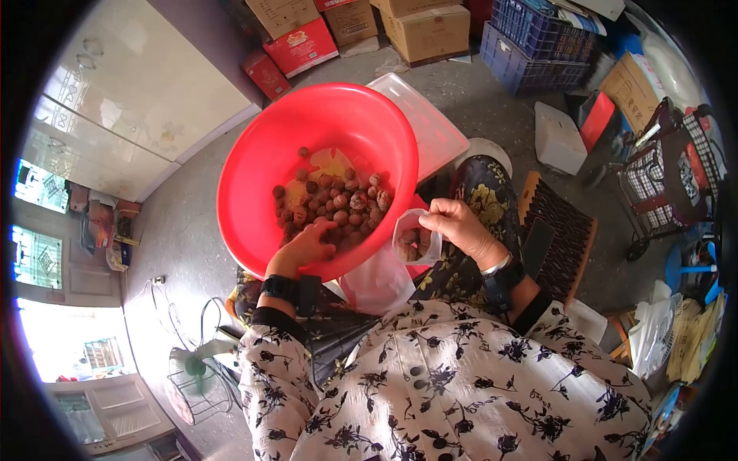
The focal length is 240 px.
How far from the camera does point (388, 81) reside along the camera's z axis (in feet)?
2.145

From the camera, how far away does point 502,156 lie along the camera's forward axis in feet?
2.405

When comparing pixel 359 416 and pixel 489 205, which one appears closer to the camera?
pixel 359 416

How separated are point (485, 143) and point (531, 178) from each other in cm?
30.3

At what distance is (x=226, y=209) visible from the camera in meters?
0.518

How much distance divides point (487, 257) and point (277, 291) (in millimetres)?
341

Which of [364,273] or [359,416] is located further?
[364,273]

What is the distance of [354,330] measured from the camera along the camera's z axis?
44.4 centimetres

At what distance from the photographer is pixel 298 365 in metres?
0.293

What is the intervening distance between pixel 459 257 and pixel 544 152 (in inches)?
28.94

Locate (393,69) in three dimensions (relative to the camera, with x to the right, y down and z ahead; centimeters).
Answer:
(9.9, -86.2, 101.4)

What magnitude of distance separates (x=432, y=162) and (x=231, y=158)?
1.766 ft

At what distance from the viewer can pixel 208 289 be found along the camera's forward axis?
106.8cm

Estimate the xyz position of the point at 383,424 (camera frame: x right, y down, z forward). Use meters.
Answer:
(0.008, 0.191, 0.182)

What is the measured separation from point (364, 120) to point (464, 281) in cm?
44.9

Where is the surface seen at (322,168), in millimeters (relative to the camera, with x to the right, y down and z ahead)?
(-147, -186, 641)

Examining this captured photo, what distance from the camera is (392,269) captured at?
53.3 centimetres

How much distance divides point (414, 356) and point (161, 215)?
2095 mm

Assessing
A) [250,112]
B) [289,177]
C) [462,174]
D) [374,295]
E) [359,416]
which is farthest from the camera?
[250,112]

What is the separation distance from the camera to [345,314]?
18.81 inches

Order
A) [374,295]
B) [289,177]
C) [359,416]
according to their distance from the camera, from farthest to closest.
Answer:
[289,177], [374,295], [359,416]

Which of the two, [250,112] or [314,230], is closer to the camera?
[314,230]

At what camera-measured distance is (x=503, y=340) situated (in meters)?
0.235
